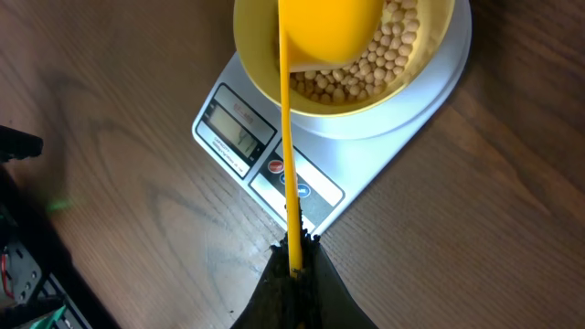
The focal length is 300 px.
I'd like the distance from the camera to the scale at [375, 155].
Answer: 211 mm
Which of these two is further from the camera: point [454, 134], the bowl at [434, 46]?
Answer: point [454, 134]
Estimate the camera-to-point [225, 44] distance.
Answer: 274 mm
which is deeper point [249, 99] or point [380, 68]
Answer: point [249, 99]
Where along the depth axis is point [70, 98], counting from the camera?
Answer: 351 mm
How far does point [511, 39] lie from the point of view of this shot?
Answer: 198 mm
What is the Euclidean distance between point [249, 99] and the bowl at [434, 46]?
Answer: 145 mm
